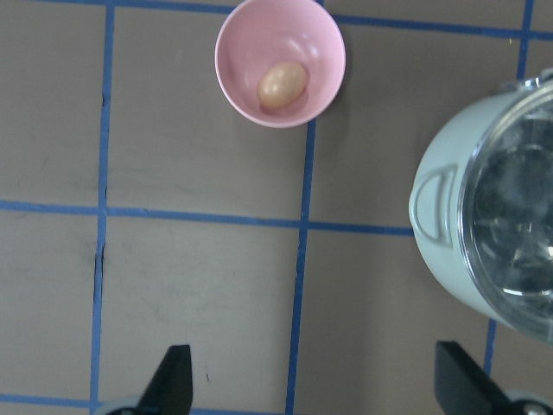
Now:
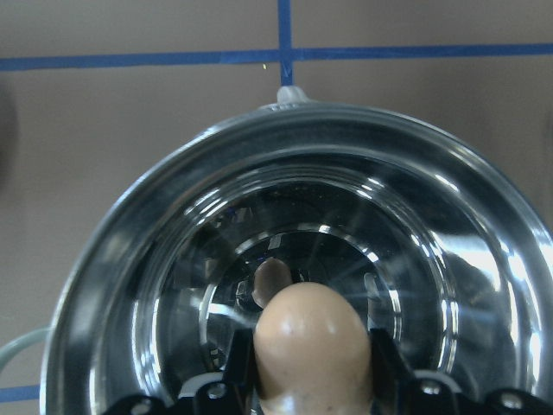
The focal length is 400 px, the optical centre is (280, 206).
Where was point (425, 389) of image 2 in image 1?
on the gripper
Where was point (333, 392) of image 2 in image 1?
out of view
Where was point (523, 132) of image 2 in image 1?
out of view
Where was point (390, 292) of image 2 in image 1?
out of view
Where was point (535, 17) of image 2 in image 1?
out of view
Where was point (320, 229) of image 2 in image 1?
out of view
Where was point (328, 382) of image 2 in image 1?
out of view
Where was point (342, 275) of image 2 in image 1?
out of view
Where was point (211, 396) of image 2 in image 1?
on the gripper
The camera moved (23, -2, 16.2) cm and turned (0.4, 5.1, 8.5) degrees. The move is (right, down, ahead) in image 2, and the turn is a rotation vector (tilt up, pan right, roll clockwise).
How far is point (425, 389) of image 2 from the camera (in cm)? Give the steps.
In image 1: it moves with the camera, so can't triangulate
Depth by eye ≈ 11.0 cm
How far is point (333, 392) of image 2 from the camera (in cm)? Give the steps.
In image 1: out of view, so can't triangulate
Depth by eye ≈ 13.0 cm
